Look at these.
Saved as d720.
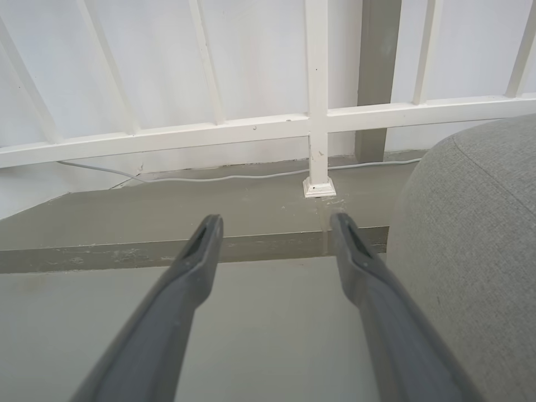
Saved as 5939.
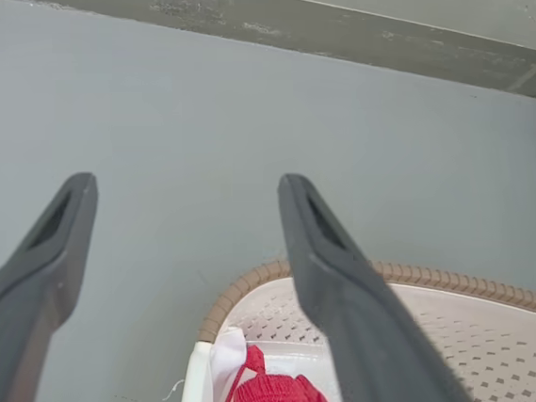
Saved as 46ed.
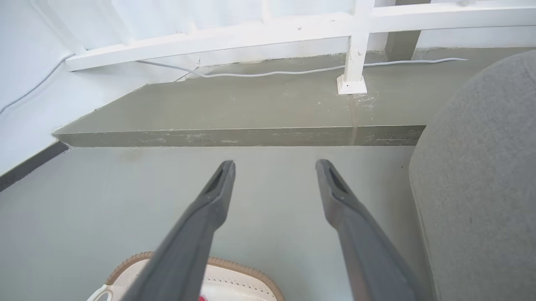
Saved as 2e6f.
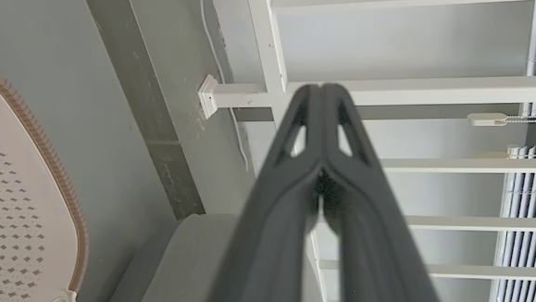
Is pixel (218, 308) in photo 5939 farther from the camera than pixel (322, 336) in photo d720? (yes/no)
no
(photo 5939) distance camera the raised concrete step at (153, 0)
about 19.6 in
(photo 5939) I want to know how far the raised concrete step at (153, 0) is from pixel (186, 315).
about 13.7 in
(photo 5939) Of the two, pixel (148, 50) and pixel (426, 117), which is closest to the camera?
pixel (148, 50)
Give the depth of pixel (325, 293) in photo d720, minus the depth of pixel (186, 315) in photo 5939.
4.7 in
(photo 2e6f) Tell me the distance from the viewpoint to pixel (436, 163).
about 39.9 in
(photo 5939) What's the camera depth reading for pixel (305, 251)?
about 3.7 in
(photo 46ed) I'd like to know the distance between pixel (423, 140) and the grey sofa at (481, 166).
about 5.1 in
